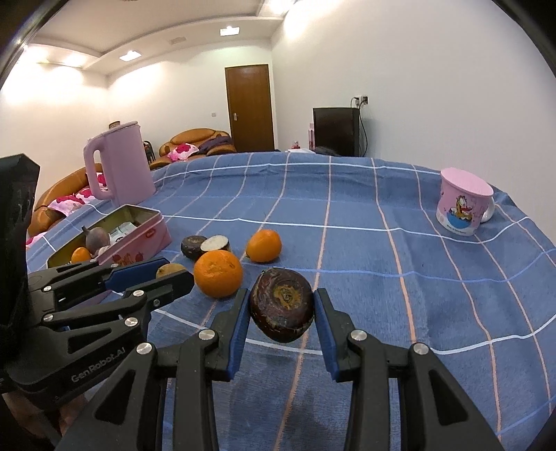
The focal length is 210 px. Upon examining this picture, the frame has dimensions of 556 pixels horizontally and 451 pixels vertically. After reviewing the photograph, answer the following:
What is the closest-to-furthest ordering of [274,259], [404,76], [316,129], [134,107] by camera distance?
[274,259]
[404,76]
[316,129]
[134,107]

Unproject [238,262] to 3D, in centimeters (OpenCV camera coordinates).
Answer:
(-3.9, 2.2, 19.7)

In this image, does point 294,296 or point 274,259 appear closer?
point 294,296

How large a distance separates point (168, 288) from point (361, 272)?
176mm

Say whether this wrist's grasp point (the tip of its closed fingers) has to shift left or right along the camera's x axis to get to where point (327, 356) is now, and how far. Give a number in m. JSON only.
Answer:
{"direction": "right", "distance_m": 0.018}

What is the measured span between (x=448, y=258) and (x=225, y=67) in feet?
15.18

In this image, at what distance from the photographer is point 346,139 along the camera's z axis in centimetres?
150.3

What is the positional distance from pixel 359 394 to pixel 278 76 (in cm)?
428.7

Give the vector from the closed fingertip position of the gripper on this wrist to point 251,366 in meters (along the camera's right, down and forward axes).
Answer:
(-0.022, 0.056, 0.005)

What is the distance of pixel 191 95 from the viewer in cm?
319.1

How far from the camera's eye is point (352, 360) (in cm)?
6.6

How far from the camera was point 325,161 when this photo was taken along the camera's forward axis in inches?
15.61

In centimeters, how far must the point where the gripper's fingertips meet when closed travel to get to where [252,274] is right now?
9.6

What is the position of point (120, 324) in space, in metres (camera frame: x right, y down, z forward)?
(-0.074, 0.040, 0.072)

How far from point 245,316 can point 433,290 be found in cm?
18.6

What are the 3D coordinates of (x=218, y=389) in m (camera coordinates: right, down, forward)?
(-0.044, 0.105, 0.117)

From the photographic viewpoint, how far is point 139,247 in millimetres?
236

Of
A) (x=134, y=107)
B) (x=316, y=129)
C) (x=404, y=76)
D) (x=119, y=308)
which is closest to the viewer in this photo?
(x=119, y=308)

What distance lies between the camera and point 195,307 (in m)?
0.18

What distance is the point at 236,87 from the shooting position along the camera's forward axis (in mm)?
3372

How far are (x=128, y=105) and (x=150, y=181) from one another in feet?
14.43

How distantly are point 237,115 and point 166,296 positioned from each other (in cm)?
442.9

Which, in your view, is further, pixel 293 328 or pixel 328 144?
pixel 328 144

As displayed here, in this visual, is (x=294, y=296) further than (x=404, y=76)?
No

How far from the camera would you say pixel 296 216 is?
0.32 m

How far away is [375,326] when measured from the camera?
0.496 ft

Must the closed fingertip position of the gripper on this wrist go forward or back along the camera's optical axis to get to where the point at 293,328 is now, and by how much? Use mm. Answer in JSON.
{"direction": "back", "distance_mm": 30}
